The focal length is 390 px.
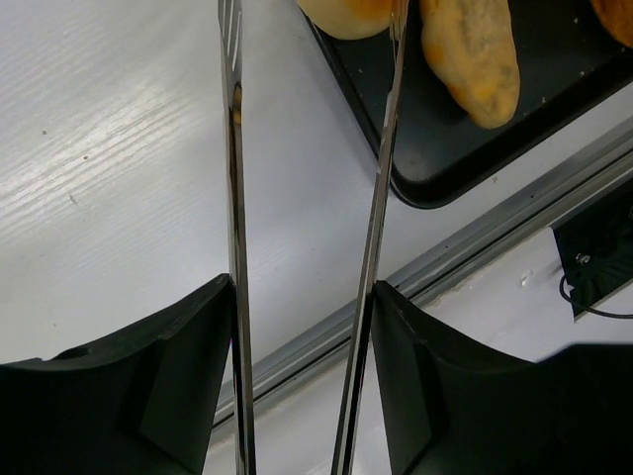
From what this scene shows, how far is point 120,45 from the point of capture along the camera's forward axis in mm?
232

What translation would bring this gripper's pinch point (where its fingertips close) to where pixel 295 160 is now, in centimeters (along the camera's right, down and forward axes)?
(-0.9, -7.5, 13.3)

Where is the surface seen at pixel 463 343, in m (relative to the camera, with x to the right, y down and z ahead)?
(0.031, 0.022, 0.083)

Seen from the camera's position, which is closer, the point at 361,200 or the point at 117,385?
the point at 117,385

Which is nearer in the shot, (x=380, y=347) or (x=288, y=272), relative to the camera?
(x=380, y=347)

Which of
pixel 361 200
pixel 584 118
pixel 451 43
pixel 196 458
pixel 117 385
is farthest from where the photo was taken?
pixel 584 118

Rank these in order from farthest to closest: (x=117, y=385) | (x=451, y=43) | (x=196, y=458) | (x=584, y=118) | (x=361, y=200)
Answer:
1. (x=584, y=118)
2. (x=361, y=200)
3. (x=451, y=43)
4. (x=196, y=458)
5. (x=117, y=385)

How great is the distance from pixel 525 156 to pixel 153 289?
32.2 centimetres

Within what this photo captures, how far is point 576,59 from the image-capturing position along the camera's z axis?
0.313 m

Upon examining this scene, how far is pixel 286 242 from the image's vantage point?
11.84 inches

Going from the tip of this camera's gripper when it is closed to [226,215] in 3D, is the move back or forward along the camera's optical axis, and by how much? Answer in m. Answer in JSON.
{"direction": "forward", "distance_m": 0.132}

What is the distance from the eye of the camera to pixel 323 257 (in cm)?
31.3

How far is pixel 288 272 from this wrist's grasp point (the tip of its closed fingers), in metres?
0.161

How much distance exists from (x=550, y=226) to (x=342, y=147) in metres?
0.215

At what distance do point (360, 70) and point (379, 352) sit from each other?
0.708ft

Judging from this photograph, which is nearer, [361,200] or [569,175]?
[361,200]

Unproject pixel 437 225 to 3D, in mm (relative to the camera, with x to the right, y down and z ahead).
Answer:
(103, -14, 330)

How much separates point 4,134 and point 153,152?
84 mm

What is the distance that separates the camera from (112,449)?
67 mm

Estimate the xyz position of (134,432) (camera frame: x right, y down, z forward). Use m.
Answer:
(-0.034, 0.035, 0.071)

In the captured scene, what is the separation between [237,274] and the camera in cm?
29.3

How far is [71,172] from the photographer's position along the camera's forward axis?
247 millimetres

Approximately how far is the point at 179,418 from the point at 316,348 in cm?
25.4

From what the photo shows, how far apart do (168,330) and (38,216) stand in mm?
219

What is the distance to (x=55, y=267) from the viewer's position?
0.263m

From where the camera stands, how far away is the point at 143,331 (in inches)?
3.56

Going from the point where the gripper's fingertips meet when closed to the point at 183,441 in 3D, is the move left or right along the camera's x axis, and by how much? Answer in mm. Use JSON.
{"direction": "left", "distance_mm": 27}
